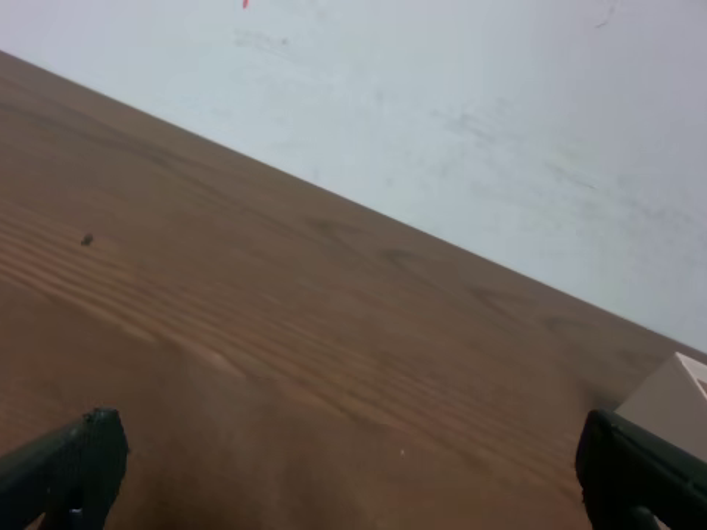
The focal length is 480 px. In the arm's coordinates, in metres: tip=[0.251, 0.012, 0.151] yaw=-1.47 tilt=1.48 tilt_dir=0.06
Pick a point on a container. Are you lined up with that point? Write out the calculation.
Container: pixel (694, 407)
Where the gripper would land if it went straight down: below the image
Gap right in the image ≈ 0.288 m
Gap up in the image ≈ 0.161 m
Image right, in the arm's axes = (cos(yaw), sin(yaw)) = (cos(-1.47), sin(-1.47)) = (0.101, -0.995)
Image up, in the arm's axes = (-sin(yaw), cos(yaw)) = (0.995, 0.101)
Move = gap right × image right + gap up × image up = 0.288 × (0.101, -0.995) + 0.161 × (0.995, 0.101) = (0.189, -0.270) m
Target = tip + move = (0.251, 0.012) + (0.189, -0.270) = (0.440, -0.258) m
Length of the move = √(0.189² + (-0.270)²) = 0.330 m
Lined up (within 0.02 m)? 0.330 ≥ 0.02, so no
